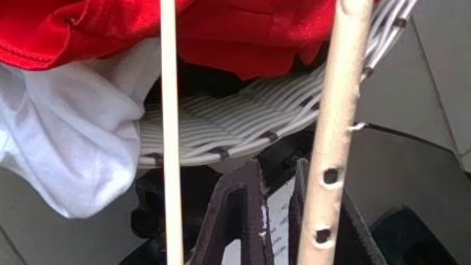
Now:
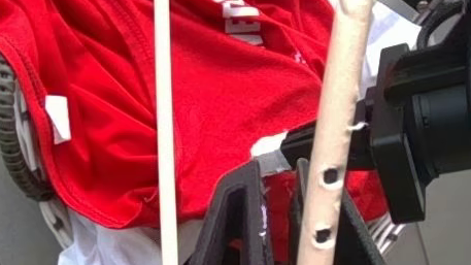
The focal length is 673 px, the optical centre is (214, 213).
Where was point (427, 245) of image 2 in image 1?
[420, 30]
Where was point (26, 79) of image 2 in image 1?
out of view
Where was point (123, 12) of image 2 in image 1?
out of view
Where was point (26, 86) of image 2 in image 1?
out of view
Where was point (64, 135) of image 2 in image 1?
out of view
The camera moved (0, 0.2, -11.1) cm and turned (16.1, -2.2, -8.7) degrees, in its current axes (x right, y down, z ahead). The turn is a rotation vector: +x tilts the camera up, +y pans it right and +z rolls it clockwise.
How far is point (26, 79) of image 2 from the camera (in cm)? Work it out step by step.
In image 1: out of view, so can't triangulate
Estimated depth: about 39.4 cm
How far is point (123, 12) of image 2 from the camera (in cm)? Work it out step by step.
In image 1: out of view, so can't triangulate
Estimated depth: about 44.7 cm
